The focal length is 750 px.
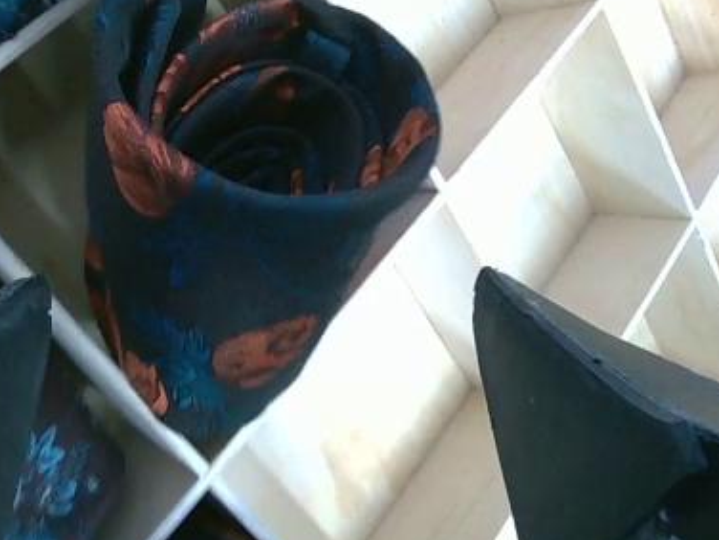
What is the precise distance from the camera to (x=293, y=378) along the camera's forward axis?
17.2cm

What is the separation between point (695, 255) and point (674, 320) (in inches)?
2.01

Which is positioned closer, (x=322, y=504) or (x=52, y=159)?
(x=52, y=159)

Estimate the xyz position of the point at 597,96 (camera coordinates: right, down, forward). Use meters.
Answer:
(0.096, -0.071, 0.313)

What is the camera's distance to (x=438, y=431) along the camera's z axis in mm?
311

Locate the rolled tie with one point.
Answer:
(259, 161)

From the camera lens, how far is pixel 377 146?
17.3cm

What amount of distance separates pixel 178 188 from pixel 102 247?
0.120 ft

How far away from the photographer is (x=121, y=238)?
14.3 centimetres

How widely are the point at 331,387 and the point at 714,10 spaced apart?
0.27 meters

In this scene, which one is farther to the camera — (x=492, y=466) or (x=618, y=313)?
(x=618, y=313)

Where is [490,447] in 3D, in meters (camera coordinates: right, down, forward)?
(0.048, 0.066, 0.298)

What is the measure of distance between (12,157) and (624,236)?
0.26 meters

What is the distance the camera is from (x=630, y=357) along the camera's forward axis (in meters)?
0.11

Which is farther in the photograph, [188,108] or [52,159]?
[52,159]

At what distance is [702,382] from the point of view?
0.10m

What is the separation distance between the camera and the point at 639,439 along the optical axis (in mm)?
90

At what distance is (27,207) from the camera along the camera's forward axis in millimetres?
195
